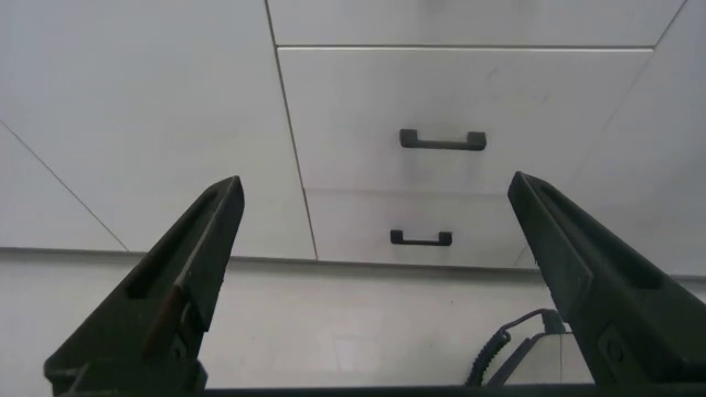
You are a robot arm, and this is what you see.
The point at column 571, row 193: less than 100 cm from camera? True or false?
true
